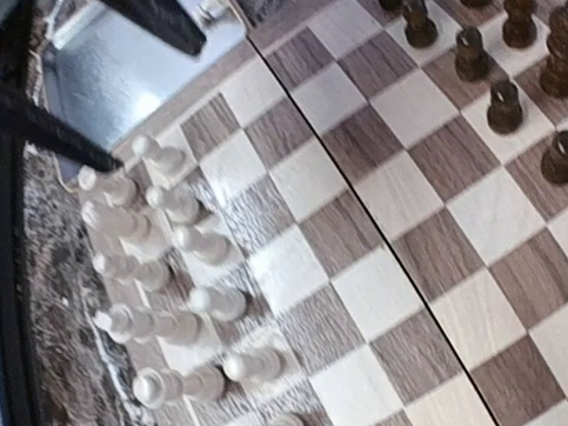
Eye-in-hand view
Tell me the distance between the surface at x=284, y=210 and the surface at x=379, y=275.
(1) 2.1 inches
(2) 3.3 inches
(1)
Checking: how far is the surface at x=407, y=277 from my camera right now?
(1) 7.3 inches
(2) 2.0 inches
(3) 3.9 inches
(1)
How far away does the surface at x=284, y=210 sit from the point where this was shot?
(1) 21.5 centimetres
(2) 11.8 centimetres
(1)
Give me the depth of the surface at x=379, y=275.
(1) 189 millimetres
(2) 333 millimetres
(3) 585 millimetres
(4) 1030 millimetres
(1)
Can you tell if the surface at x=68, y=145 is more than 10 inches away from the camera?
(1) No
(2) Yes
(1)
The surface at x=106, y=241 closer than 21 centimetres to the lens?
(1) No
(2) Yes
(1)
